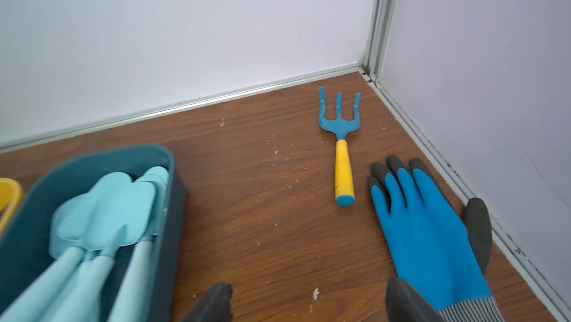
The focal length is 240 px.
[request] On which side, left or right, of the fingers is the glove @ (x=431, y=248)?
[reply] right
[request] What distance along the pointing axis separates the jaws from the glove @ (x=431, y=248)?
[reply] 0.144 meters
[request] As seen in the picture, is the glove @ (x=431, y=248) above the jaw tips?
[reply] yes
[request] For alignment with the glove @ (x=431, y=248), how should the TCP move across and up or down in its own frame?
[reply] 0.148 meters to the right and 0.120 meters down
